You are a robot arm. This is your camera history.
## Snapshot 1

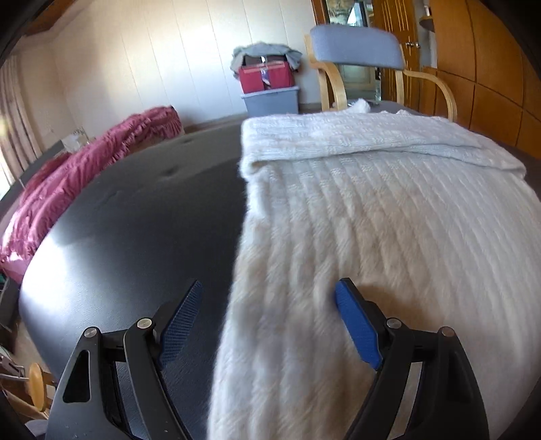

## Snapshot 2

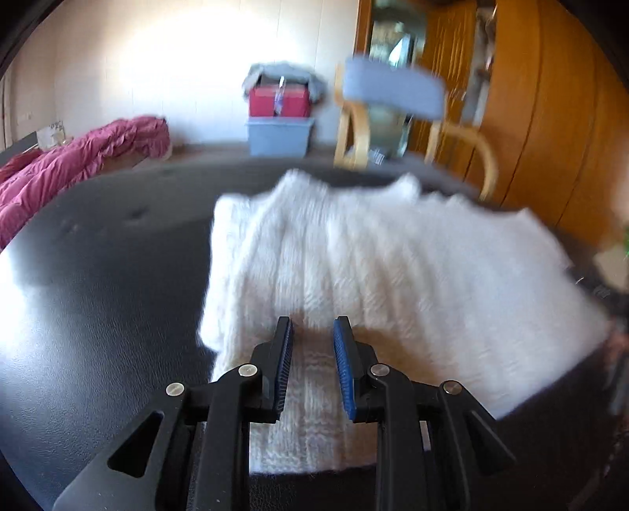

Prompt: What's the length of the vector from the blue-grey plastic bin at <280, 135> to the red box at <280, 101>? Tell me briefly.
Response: My estimate is 12.4 inches.

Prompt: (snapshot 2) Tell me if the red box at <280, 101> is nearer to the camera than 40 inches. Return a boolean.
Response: False

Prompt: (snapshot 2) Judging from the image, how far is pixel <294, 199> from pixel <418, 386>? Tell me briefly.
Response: approx 7.0 inches

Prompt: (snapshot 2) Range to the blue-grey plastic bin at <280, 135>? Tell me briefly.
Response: Depth: 73.1 inches.

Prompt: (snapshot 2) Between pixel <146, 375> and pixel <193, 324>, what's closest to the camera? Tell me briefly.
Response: Pixel <146, 375> sits closer.

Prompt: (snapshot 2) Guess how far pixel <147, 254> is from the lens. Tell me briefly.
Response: I'd say 7.8 inches.

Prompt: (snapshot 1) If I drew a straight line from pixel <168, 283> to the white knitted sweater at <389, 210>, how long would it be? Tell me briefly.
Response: Around 7.3 inches, point to point.

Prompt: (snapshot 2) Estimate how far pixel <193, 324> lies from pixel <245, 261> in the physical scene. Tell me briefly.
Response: It comes to 2.3 inches.

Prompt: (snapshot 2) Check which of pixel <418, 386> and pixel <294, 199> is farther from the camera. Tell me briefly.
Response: Pixel <294, 199> is the farther one.

